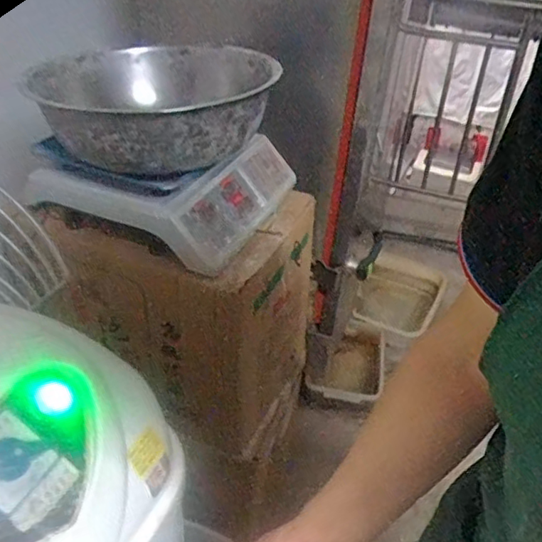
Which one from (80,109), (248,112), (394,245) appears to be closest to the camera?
(80,109)

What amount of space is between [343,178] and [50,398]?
72.5 centimetres

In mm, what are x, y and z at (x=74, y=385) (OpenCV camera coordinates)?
(-162, 95, 462)

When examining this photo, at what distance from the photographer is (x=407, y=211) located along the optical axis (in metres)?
1.84

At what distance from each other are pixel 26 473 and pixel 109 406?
0.282ft

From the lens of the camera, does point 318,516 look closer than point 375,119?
Yes

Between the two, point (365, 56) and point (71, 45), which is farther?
point (365, 56)

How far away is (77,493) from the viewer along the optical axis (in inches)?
17.32

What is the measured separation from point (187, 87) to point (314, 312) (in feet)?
1.87

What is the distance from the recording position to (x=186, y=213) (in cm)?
72.8

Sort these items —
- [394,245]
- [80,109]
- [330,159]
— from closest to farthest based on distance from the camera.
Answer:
[80,109] < [330,159] < [394,245]

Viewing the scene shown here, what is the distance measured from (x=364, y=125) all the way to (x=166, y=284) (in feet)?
1.63

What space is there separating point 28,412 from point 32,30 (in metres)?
0.39

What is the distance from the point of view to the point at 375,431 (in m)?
0.46

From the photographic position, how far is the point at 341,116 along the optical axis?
0.97 metres

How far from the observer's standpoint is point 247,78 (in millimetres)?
854

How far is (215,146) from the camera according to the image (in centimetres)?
69.0

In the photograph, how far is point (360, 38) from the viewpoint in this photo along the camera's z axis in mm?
897

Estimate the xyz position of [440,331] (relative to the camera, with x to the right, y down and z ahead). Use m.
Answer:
(0.125, 0.044, 0.413)

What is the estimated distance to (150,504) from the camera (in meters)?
0.50

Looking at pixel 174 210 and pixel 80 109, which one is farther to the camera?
pixel 174 210

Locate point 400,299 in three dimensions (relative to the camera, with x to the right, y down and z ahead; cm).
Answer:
(39.1, 8.7, 169.7)

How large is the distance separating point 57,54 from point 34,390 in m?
0.41
